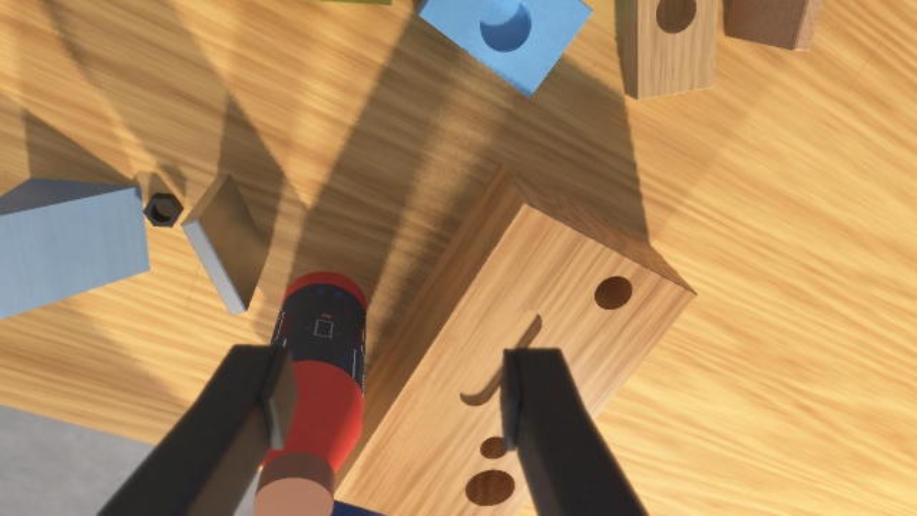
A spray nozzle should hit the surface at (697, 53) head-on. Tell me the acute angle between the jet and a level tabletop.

90 degrees

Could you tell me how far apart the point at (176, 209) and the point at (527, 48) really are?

20 cm

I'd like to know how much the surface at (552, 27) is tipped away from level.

0 degrees

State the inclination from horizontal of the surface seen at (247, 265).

90 degrees

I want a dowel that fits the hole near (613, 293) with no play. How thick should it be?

2 cm

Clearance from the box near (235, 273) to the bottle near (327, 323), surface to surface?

2 cm

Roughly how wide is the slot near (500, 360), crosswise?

2 cm

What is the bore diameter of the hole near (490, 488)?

3 cm

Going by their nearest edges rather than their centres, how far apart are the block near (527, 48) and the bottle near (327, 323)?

14 cm

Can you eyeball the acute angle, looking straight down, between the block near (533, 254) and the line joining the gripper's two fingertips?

61 degrees

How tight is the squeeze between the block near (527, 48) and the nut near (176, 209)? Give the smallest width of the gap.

16 cm

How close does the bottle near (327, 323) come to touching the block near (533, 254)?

2 cm

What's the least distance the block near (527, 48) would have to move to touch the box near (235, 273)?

13 cm

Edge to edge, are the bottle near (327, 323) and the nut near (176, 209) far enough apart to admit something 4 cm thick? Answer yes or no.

Yes

